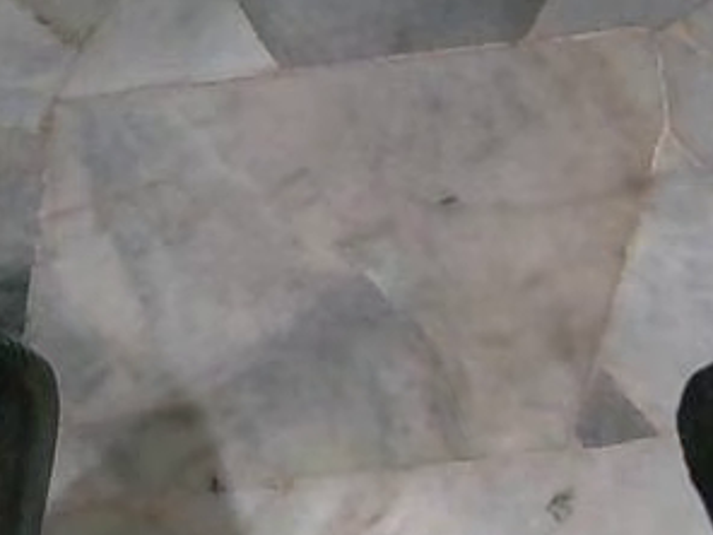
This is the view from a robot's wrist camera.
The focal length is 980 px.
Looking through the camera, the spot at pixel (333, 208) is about 762 mm away.
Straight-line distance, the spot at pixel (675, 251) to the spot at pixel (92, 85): 478 mm.
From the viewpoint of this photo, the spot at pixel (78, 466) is 701 mm away.
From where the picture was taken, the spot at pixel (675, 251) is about 756 mm away.
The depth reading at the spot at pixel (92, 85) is 795 mm.
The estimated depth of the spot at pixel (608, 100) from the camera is 793 mm.
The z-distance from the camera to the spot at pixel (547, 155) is 777 mm.
